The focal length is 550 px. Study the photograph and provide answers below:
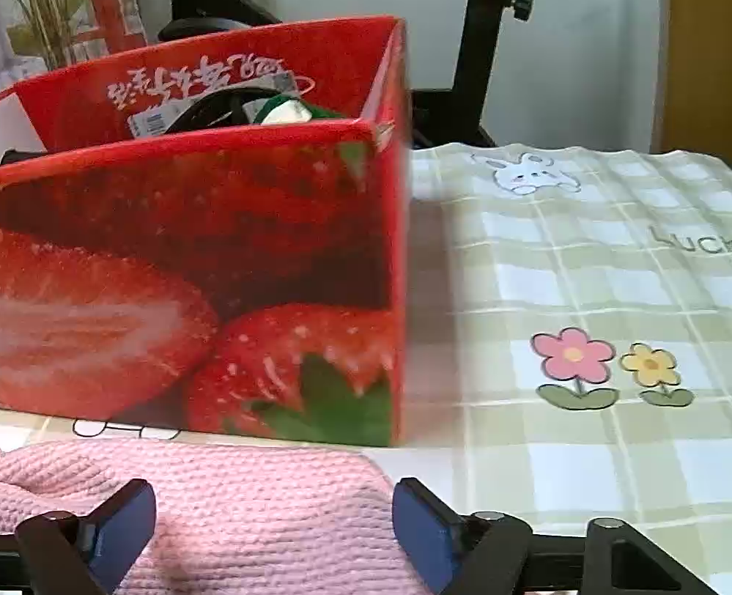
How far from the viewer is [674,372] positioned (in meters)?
0.229

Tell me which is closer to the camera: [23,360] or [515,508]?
[515,508]

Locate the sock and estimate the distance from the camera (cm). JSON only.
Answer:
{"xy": [241, 551], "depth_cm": 15.1}

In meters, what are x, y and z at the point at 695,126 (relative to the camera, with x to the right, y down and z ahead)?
(0.390, -0.206, 0.531)

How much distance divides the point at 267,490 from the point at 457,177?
0.308m

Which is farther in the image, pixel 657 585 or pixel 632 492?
pixel 632 492

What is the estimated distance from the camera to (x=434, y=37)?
1135 millimetres

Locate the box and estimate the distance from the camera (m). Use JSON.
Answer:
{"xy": [153, 287], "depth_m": 0.172}

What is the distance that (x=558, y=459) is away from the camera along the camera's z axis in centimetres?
19.7

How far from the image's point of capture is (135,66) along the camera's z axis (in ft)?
1.117

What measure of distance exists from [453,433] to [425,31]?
113.8cm

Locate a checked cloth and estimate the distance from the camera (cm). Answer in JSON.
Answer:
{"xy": [666, 324], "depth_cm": 25.7}

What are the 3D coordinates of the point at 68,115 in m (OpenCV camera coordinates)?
(-0.223, -0.149, 0.364)

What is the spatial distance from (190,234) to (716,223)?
14.47 inches

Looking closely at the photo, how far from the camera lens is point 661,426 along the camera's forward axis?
20.5cm

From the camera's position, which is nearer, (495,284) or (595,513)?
(595,513)

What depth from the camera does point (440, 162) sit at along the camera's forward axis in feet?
1.444

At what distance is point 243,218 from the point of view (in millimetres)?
153

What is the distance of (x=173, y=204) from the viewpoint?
0.498 feet

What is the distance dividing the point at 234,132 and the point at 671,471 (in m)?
0.197
